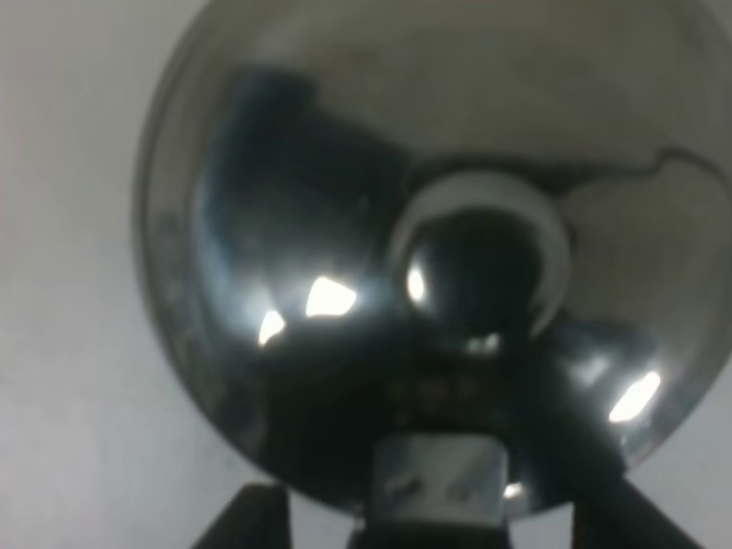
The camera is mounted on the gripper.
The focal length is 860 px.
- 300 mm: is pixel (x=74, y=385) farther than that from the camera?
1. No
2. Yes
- 1.
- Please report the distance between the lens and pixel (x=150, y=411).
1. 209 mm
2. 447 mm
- 1.
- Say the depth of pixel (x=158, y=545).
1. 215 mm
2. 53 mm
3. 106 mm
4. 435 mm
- 1.
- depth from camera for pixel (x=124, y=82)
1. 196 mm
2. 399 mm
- 1.
